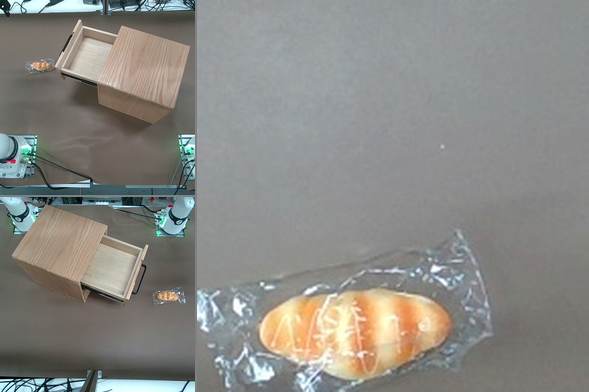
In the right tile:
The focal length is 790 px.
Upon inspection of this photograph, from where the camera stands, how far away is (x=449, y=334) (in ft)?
1.900

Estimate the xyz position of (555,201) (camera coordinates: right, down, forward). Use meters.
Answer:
(0.113, 0.006, 0.591)

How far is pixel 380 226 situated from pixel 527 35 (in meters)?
0.167

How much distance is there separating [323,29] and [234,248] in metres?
0.167

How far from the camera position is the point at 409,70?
22.56 inches

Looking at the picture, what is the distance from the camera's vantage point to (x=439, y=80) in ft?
1.890

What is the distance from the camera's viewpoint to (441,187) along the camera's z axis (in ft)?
1.898

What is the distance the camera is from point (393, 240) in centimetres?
57.4

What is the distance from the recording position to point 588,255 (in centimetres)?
59.5

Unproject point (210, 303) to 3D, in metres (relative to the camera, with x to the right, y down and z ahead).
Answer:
(-0.132, 0.078, 0.557)

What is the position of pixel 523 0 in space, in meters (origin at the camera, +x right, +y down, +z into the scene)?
(0.087, -0.134, 0.583)

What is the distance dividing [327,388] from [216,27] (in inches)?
10.70

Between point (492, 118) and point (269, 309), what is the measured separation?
8.21 inches

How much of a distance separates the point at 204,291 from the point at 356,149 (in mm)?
150

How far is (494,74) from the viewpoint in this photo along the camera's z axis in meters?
0.582

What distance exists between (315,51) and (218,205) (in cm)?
12.9

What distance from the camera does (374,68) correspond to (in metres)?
0.570

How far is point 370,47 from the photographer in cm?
56.9
